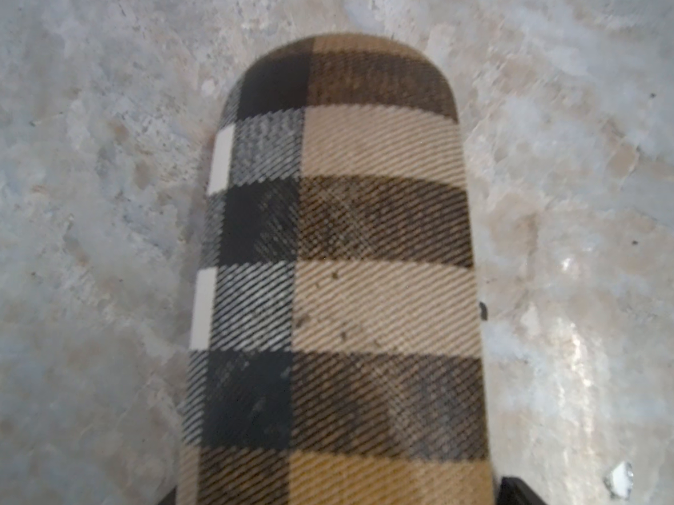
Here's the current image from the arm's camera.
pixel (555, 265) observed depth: 11 centimeters
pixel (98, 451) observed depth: 10 centimeters
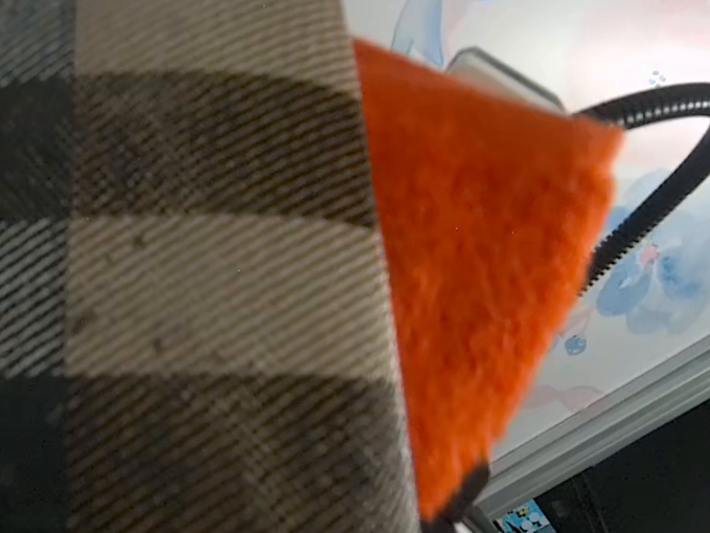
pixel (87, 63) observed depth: 8 centimeters
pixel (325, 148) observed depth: 9 centimeters
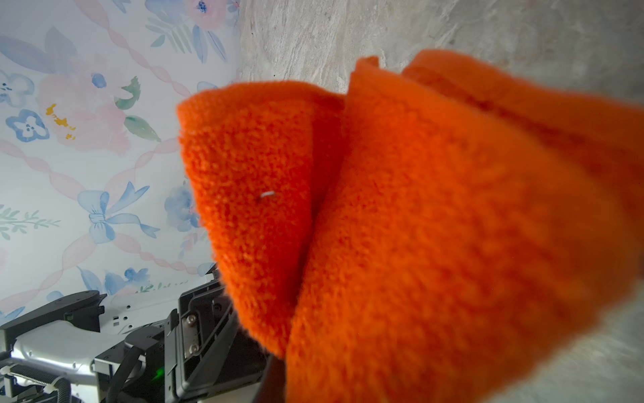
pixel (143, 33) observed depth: 59 centimeters
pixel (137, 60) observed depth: 59 centimeters
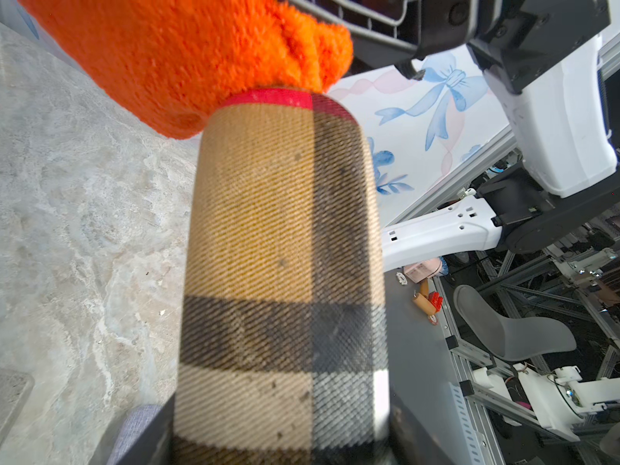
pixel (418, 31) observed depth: 12 centimeters
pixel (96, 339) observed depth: 28 centimeters
